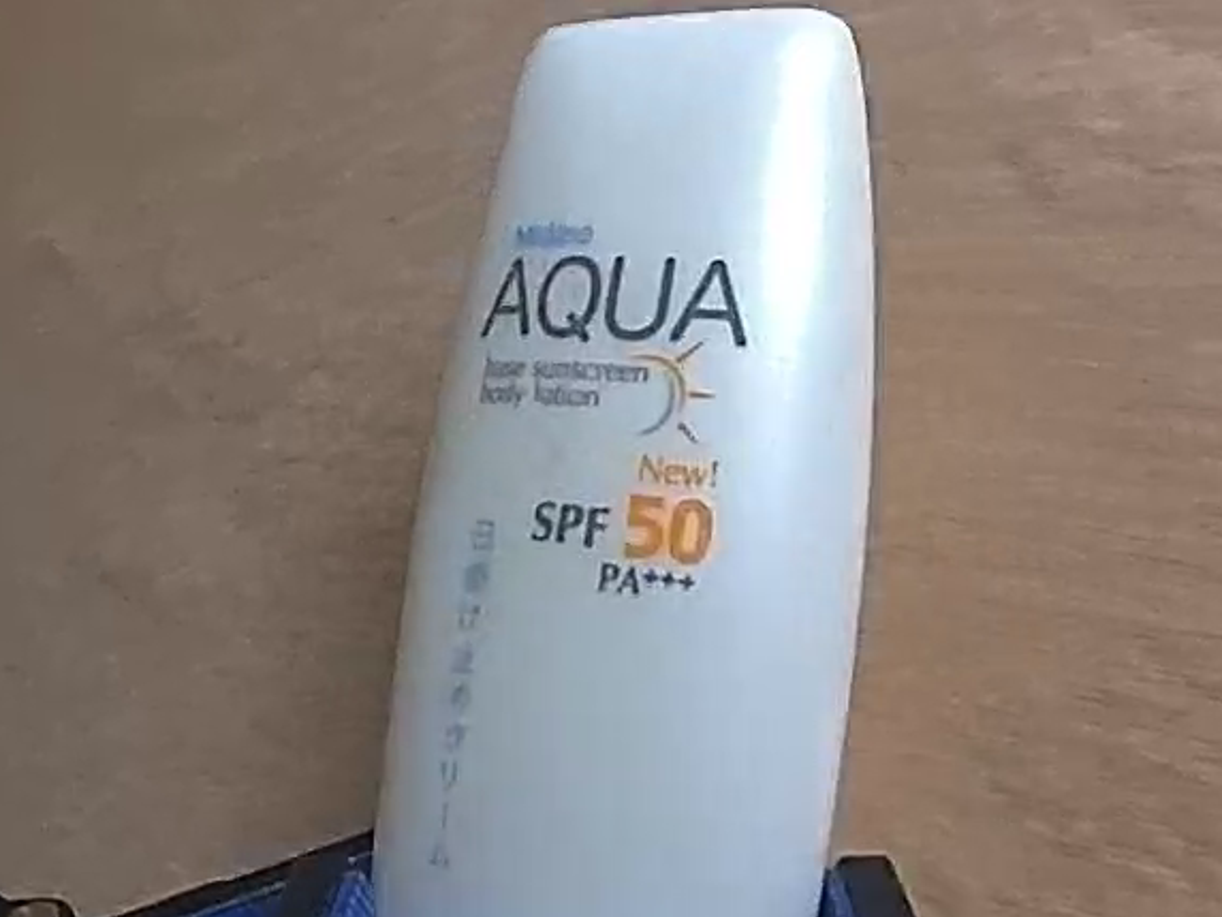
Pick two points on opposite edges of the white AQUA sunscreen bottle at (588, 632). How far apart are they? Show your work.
Actual size ≈ 4.0 cm
Endpoints: (408, 610), (851, 666)
Size in the image = √((851 − 408)² + (666 − 610)²) = 447 px
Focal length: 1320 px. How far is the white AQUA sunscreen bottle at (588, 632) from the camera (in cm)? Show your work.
Distance = focal length × actual size ÷ size in the image = 1320 × 4.0 ÷ 447 = 11.8 cm
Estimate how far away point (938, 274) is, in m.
0.137
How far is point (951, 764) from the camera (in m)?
0.127
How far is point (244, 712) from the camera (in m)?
0.195
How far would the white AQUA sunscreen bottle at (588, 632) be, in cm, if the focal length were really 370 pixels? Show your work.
Distance = focal length × actual size ÷ size in the image = 370 × 4.0 ÷ 447 = 3.3 cm
